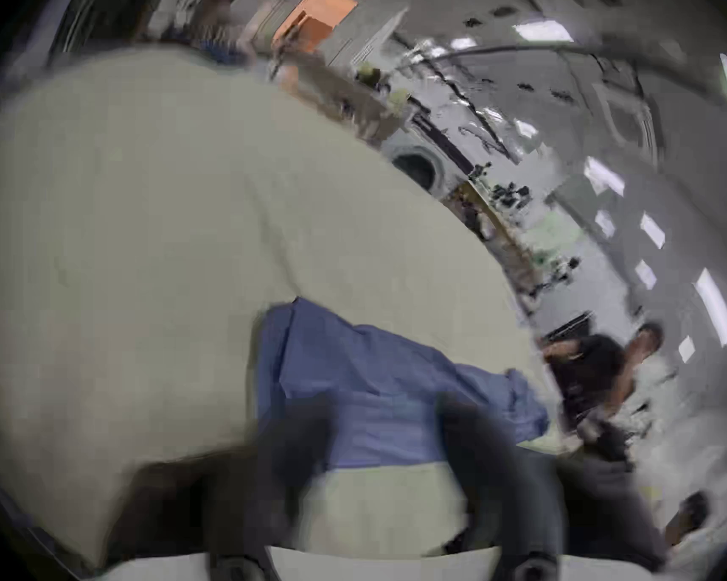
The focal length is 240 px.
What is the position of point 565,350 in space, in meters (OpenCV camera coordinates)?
(1.184, 0.373, 1.073)

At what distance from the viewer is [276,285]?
0.214m

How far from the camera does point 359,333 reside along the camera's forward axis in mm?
252

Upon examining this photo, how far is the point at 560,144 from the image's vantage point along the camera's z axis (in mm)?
4376

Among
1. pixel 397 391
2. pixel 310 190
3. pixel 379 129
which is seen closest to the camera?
pixel 397 391

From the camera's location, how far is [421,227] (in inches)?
25.13

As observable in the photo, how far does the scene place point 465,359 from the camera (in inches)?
16.10

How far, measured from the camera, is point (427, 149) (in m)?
1.310

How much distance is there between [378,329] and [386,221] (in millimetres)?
275

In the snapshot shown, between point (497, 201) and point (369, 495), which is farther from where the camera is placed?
point (497, 201)

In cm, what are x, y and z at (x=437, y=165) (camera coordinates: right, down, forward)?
(47.6, -82.0, 139.0)

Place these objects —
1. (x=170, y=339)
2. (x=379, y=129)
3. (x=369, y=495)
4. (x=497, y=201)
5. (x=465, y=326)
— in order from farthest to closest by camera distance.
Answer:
(x=497, y=201) > (x=379, y=129) > (x=465, y=326) > (x=369, y=495) > (x=170, y=339)

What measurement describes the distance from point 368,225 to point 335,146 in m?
0.283

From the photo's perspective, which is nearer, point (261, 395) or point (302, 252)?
point (261, 395)

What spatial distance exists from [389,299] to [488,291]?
688mm

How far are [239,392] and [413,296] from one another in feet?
0.985

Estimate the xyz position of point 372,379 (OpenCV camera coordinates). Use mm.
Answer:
(8, 89, 231)

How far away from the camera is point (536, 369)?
848 mm

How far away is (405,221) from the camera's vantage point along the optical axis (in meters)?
0.567

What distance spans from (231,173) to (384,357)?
27.7 cm

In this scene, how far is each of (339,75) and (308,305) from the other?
4.758ft

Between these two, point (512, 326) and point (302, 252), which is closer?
point (302, 252)

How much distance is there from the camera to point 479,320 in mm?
586
